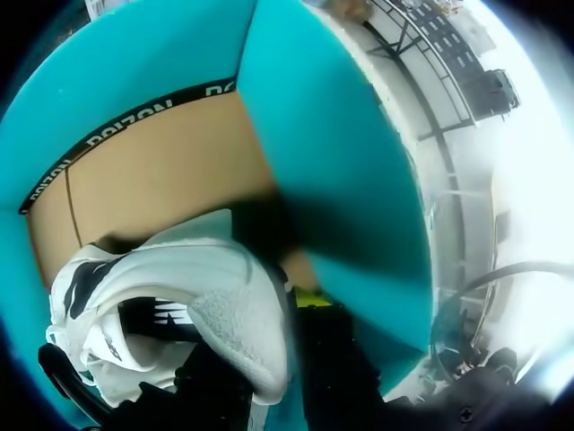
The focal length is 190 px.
How do the teal shoebox at (341, 153) and pixel (394, 183) compare, which is closer to the camera?
[a] pixel (394, 183) [b] the teal shoebox at (341, 153)
a
What depth does the camera see pixel (168, 110) at?
[a] 0.07 metres [b] 0.16 metres
b
closest to cam between pixel (359, 166) and pixel (363, 85)?
[a] pixel (363, 85) [b] pixel (359, 166)
a
Estimate how far from the lens pixel (378, 149) is.
[a] 0.04 metres [b] 0.03 metres [c] 0.05 metres [d] 0.07 metres
d
